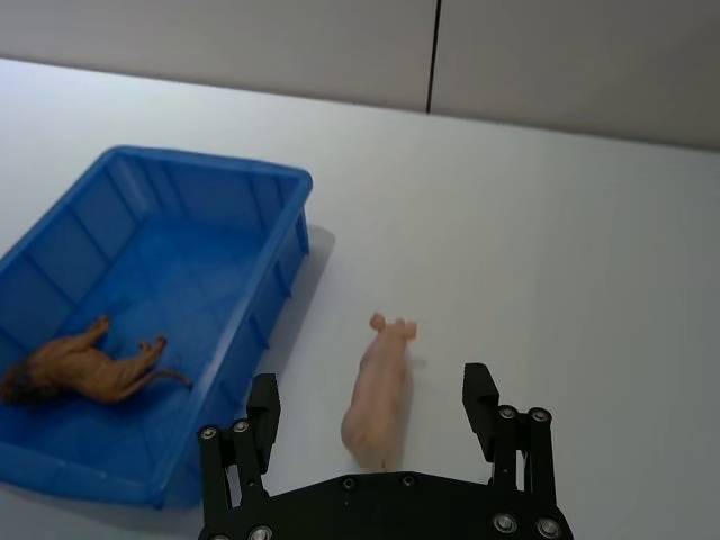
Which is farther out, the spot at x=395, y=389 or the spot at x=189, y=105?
the spot at x=189, y=105
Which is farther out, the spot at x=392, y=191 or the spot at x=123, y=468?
the spot at x=392, y=191
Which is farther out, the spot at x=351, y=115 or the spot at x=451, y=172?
the spot at x=351, y=115
